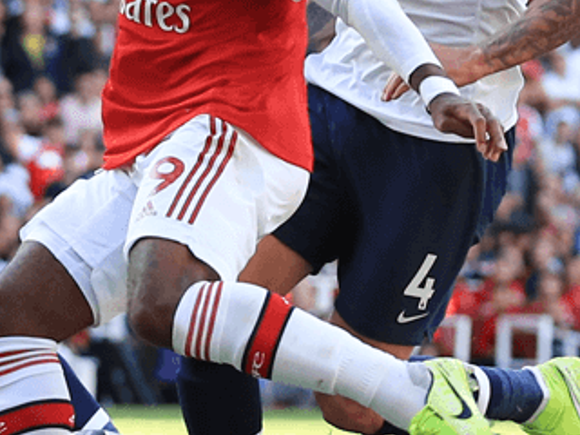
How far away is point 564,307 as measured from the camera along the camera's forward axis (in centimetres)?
3846

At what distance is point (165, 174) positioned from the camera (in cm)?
968

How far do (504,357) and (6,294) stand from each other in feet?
91.3

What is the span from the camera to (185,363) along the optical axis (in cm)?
1097

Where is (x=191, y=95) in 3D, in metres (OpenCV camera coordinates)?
(-0.25, -0.31, 10.06)

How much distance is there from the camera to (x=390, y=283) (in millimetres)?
11425

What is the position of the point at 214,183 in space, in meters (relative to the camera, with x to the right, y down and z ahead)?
(-0.18, -0.08, 9.65)

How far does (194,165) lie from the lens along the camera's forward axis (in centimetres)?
967

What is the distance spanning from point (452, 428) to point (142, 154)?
1321mm

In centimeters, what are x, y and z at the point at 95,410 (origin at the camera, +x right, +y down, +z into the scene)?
(-54, 53, 1116)

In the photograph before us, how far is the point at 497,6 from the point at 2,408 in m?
2.36

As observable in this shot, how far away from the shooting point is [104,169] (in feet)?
34.1

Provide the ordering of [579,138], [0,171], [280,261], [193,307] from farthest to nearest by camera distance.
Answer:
1. [579,138]
2. [0,171]
3. [280,261]
4. [193,307]

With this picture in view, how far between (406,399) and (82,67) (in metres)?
31.7

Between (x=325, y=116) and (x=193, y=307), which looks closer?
(x=193, y=307)

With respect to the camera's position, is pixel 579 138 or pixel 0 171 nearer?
pixel 0 171

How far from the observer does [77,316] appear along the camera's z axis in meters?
9.92

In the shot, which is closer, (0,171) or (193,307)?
(193,307)

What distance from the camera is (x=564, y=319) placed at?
38.3 m

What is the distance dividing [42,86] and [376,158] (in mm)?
28574

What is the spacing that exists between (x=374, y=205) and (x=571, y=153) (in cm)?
3225

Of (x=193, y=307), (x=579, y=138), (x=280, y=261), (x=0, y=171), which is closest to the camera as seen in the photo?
(x=193, y=307)

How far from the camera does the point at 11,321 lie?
32.4 feet
